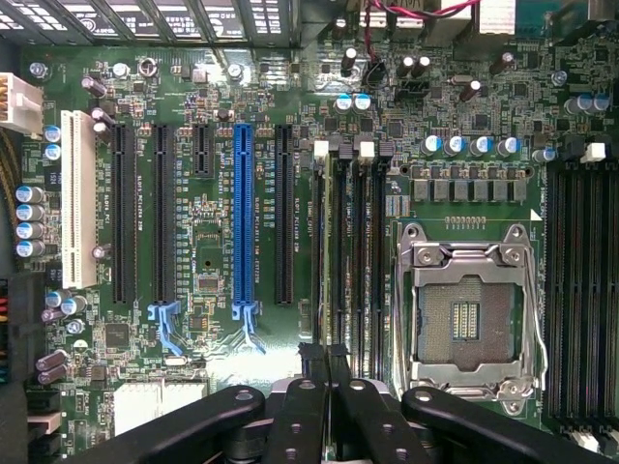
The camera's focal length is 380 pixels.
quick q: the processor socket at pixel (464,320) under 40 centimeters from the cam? yep
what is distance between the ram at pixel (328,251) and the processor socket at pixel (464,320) approximately 8.1 centimeters
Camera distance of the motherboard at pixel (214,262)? approximately 19.9 centimeters
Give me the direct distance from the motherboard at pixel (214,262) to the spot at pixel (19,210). approximately 9.9 centimeters
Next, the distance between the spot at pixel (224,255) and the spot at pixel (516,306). approximately 15.7 centimeters
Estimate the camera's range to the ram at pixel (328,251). approximately 19.8 centimeters
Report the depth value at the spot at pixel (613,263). approximately 20.3 centimeters
